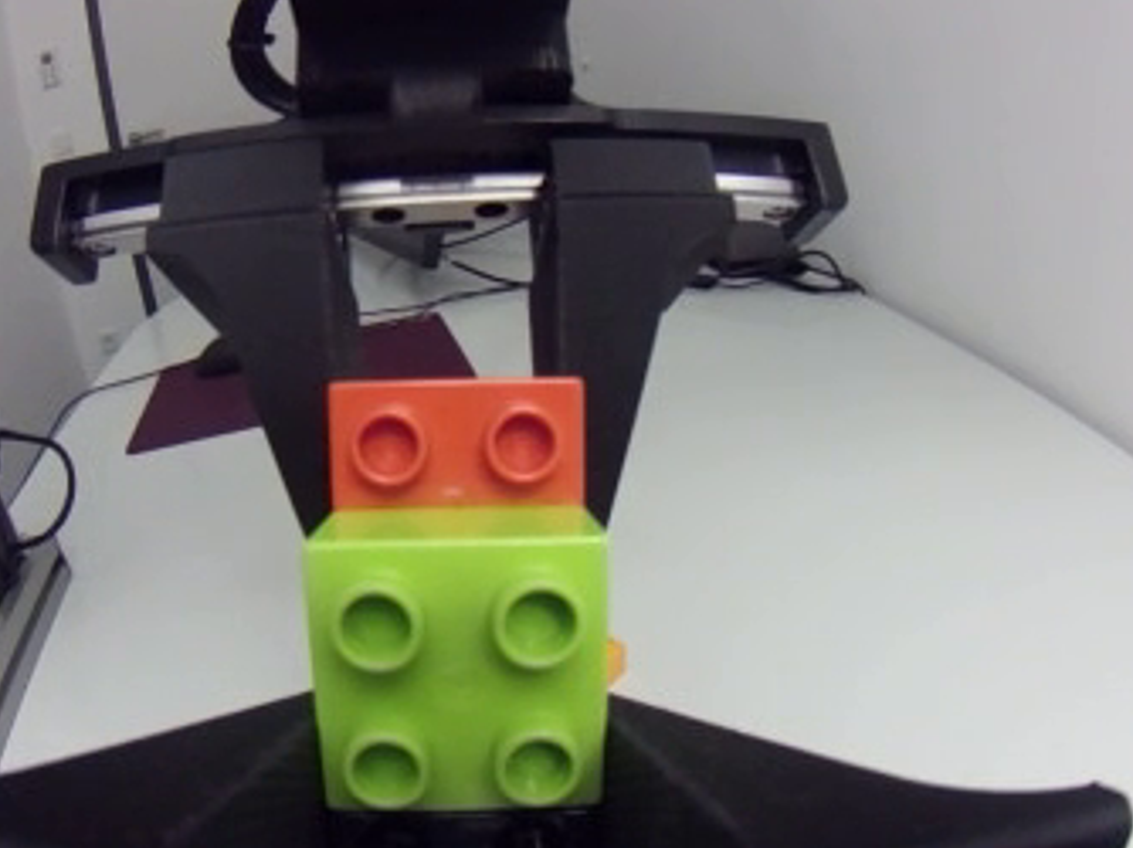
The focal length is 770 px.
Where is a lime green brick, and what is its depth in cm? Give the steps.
Location: (456, 591)
Endpoints: (313, 658), (602, 658)
Apparent size = 602 - 313 = 289 px
Physical size ≈ 3.2 cm
Depth = focal length × physical size / apparent size = 770 × 3.2 / 289 = 8.5 cm
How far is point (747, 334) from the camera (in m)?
0.793
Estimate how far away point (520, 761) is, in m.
0.084
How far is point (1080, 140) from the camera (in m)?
0.475
